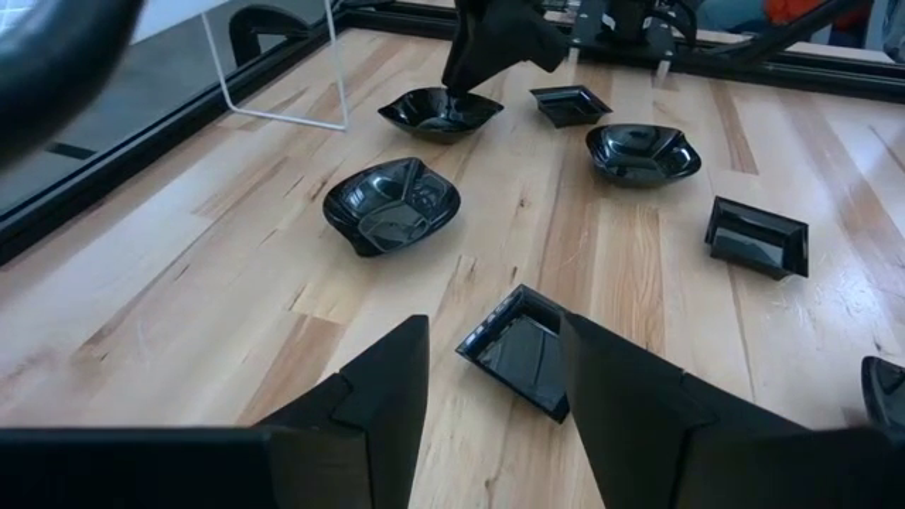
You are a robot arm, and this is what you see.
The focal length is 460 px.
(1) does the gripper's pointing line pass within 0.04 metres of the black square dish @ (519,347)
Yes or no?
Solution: no
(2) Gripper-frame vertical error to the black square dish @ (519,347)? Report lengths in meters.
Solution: 0.073 metres down
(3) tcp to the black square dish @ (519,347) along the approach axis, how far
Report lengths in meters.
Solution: 0.118 metres
